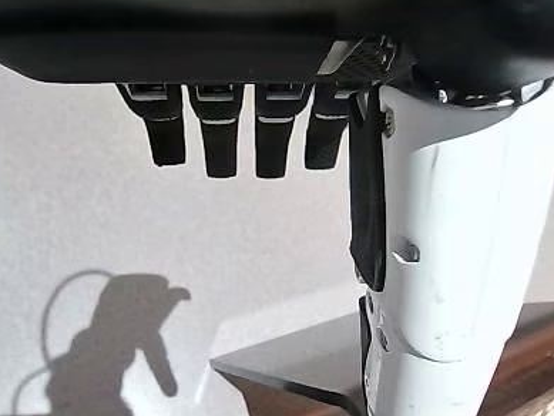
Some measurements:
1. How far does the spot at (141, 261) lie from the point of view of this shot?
63.2 cm, roughly.
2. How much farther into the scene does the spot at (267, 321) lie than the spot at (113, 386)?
Around 9.3 cm deeper.
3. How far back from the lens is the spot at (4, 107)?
Roughly 65.5 cm from the viewpoint.
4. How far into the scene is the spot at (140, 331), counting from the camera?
Its depth is about 59.4 cm.
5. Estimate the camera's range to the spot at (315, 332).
Roughly 65.8 cm.
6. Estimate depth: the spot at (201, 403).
About 58.2 cm from the camera.
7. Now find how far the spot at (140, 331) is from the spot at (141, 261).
Looks like 9.5 cm.
